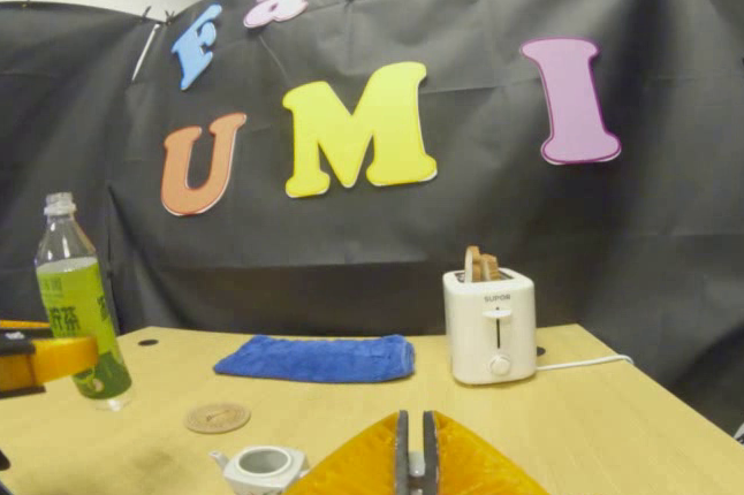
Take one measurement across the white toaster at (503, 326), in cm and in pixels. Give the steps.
Physical size ≈ 12.8 cm
Opposite edges: (446, 328), (535, 325)
Size in pixels = √((535 - 446)² + (328 - 325)²) = 89 px
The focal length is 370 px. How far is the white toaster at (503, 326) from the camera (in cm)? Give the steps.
Distance from the camera = focal length · physical size / size in pixels = 370 · 12.8 / 89 = 53.2 cm
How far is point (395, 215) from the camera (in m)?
0.763
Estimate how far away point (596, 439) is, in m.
0.311
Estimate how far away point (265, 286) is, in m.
0.820
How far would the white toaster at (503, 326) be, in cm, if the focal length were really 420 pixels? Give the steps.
Distance from the camera = focal length · physical size / size in pixels = 420 · 12.8 / 89 = 60.4 cm
